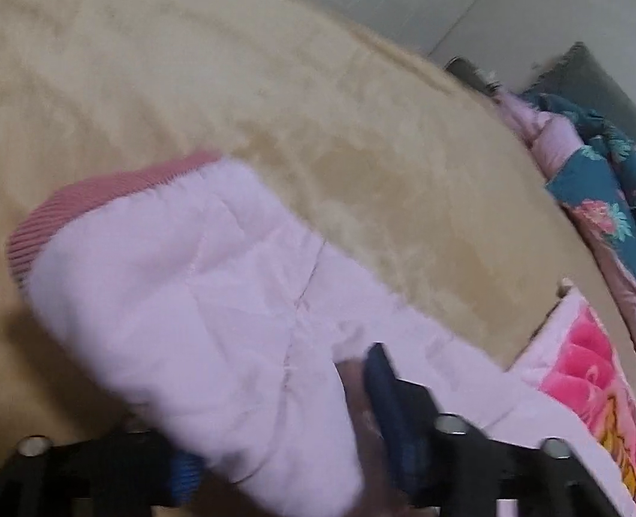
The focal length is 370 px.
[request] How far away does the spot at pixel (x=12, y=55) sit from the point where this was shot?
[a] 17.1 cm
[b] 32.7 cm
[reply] [a]
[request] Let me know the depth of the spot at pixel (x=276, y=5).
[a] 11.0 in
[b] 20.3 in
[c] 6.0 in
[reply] [b]
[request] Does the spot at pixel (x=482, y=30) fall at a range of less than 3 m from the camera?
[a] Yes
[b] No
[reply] [a]
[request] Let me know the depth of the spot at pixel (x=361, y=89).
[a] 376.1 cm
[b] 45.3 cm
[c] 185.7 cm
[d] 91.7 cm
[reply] [b]
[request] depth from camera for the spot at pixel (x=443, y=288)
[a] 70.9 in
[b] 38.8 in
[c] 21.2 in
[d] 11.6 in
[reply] [d]
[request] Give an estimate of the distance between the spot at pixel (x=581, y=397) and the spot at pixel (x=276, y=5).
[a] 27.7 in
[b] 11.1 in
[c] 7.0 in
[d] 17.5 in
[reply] [a]
